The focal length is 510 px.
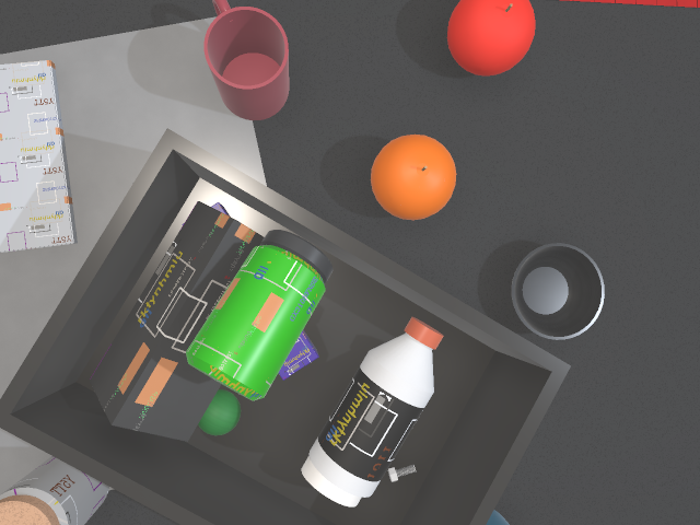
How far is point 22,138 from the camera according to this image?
19.11 inches

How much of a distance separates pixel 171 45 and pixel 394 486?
1.664 ft

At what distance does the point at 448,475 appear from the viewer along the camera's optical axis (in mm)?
487

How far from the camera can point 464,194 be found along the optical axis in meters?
0.544

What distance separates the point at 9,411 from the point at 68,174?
23.6 cm

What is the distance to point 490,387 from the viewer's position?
506mm

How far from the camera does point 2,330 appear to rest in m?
0.488

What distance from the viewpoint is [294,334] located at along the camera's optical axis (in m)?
0.386

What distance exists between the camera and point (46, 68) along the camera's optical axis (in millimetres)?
490

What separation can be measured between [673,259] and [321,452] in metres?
0.441

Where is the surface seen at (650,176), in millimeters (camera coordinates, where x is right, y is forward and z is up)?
(331, 568, 94)

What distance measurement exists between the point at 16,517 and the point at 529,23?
603 millimetres

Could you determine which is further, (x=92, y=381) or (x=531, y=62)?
(x=531, y=62)

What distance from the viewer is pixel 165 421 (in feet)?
1.392

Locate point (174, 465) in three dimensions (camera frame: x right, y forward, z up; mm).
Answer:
(-155, 443, -180)

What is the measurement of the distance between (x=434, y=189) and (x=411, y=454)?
27.3cm

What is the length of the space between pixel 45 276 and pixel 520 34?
20.24 inches

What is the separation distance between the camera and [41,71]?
0.489 metres

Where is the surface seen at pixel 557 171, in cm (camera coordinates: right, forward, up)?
(22.5, 55.7, 9.9)
